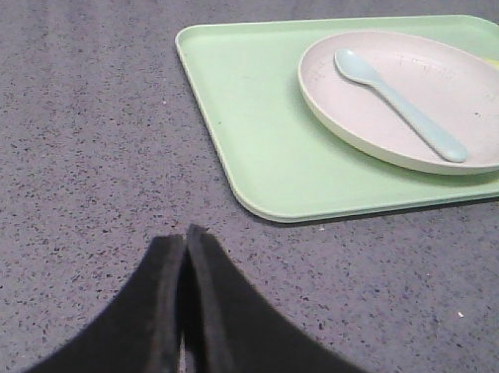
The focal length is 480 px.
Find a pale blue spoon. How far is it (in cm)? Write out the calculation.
Pixel: (400, 103)
Opposite edges: (335, 53), (465, 159)
Span in pixels = sqrt((465 - 335)^2 + (159 - 53)^2) = 168 px
Actual span ≈ 15.4 cm
Depth = focal length * actual span / span in pixels = 480 * 15.4 / 168 = 44.0 cm
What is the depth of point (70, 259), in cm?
29.5
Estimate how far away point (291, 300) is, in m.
0.285
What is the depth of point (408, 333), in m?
0.275
